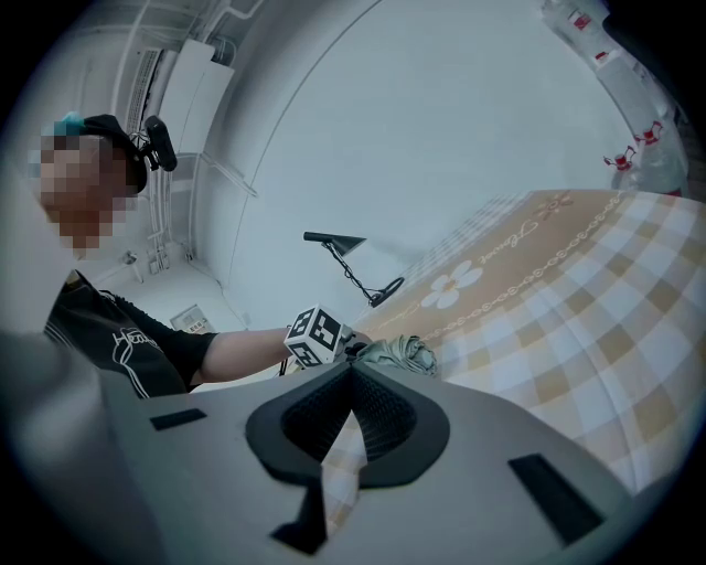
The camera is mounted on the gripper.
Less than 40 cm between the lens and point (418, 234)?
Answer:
no
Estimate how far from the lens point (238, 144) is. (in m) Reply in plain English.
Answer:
From where the picture was taken, point (238, 144) is about 1.101 m away.
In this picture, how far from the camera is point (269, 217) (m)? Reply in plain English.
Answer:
The depth of point (269, 217) is 1.292 m.
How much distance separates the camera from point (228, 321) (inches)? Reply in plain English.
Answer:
Point (228, 321) lies at roughly 82.5 in from the camera.
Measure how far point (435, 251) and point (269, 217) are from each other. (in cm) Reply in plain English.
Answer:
The distance of point (435, 251) from point (269, 217) is about 129.4 cm.
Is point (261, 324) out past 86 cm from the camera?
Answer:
yes
